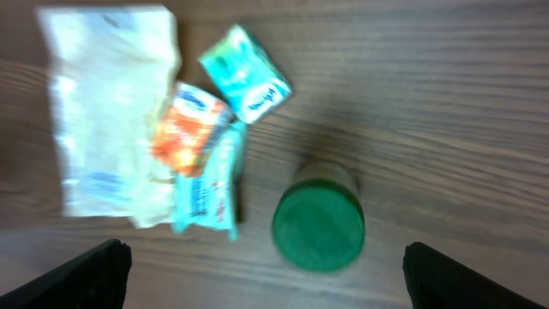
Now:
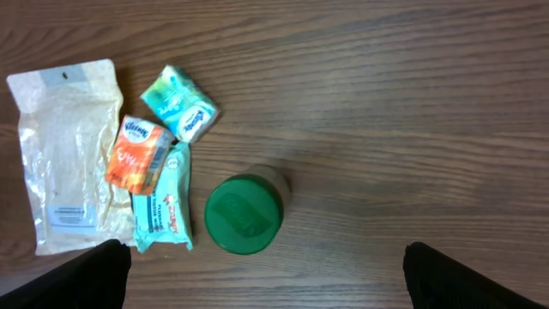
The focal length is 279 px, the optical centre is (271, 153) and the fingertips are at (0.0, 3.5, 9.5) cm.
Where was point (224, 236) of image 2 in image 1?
[293, 248]
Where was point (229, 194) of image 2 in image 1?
[308, 203]
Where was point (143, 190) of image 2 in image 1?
[194, 172]
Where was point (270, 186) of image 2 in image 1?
[356, 200]
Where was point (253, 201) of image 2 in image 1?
[337, 216]
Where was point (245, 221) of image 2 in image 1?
[323, 236]
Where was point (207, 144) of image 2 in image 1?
[268, 127]
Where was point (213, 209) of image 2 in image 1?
[284, 218]
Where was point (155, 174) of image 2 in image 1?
[206, 155]
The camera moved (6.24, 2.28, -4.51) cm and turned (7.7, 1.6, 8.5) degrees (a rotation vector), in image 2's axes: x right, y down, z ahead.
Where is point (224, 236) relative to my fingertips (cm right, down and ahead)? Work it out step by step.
Match in image 1: (293, 248)
Lens distortion: small
Without the rotation = (293, 248) rotated by (-7.7, -1.6, -8.5) degrees = (304, 288)
Parallax in x = 304 - 224 = 80 px
Pixels from centre = 304 - 271 = 33 px
Depth = (focal length × move right - pixels from centre × move ahead) / parallax = (279 × 6.24 - 33 × (-4.51)) / 80 = (1740.96 - (-148.83)) / 80 = 1889.79 / 80 = 23.6 cm
Right of the camera = (x - centre x) × depth / focal length = (224 - 271) × 23.6 / 279 = -4.0 cm
Down from the camera = (y - centre y) × depth / focal length = (236 - 153) × 23.6 / 279 = 7.0 cm
From the fingertips = (right, down, depth) - fingertips = (-4.0, 7.0, 23.6) - (0.0, 3.5, 9.5) = (-4.0, 3.5, 14.1) cm
Between the fingers? no
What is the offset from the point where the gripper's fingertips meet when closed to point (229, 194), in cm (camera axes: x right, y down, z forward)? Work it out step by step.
Match in image 1: (308, 203)
Lens distortion: small
Without the rotation = (308, 203) rotated by (-7.7, -1.6, -8.5) degrees = (311, 237)
Parallax in x = 311 - 229 = 82 px
Pixels from centre = 311 - 271 = 40 px
Depth = (focal length × move right - pixels from centre × move ahead) / parallax = (279 × 6.24 - 40 × (-4.51)) / 82 = (1740.96 - (-180.4)) / 82 = 1921.36 / 82 = 23.4 cm
Right of the camera = (x - centre x) × depth / focal length = (229 - 271) × 23.4 / 279 = -3.5 cm
Down from the camera = (y - centre y) × depth / focal length = (194 - 153) × 23.4 / 279 = 3.4 cm
From the fingertips = (right, down, depth) - fingertips = (-3.5, 3.4, 23.4) - (0.0, 3.5, 9.5) = (-3.5, -0.1, 13.9) cm
Between the fingers? no
